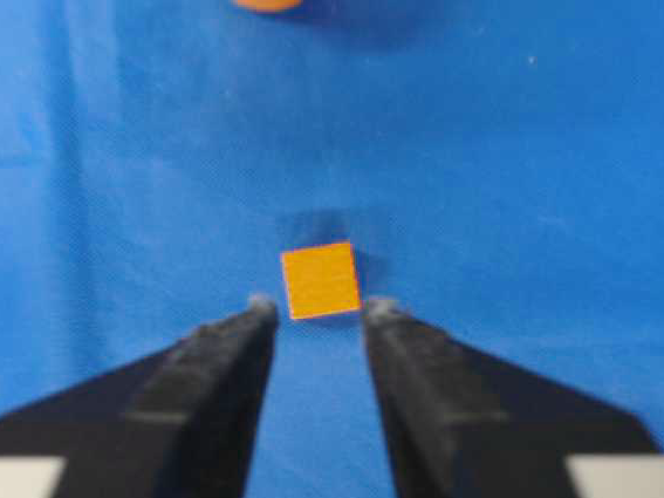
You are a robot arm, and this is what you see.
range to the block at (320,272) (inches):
10.9
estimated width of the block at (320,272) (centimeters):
2.6
